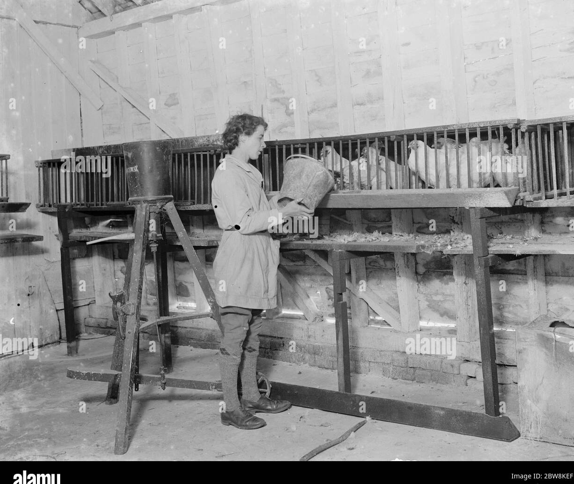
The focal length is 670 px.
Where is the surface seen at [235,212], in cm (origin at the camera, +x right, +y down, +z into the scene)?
(-30, -17, 390)

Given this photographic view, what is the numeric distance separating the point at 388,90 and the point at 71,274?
3.81 meters

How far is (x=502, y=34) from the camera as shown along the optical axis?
169 inches

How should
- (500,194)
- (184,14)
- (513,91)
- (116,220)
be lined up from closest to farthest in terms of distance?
(500,194) < (513,91) < (184,14) < (116,220)

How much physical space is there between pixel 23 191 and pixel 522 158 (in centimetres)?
458

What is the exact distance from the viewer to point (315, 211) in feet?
16.9

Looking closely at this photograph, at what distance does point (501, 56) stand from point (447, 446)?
2.46 metres

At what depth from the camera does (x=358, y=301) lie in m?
5.33

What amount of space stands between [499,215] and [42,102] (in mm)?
4438

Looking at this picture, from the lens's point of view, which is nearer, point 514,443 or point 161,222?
point 514,443

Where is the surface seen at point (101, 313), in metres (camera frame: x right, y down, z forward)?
(-1.92, 0.74, 6.97)

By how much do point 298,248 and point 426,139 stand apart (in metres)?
1.08

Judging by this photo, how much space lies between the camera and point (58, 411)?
460 cm

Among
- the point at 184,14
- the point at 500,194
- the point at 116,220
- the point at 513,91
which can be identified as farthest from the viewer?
the point at 116,220

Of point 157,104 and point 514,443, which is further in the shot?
point 157,104

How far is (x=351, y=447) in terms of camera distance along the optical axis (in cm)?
376

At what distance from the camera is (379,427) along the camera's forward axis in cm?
404

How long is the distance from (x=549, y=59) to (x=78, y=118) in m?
4.49

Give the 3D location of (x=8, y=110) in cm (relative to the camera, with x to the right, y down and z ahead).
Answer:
(-255, -120, 617)

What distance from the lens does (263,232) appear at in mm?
4108

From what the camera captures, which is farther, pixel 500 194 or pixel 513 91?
pixel 513 91

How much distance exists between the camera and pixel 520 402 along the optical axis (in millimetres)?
3741

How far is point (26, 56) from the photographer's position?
6.29 metres
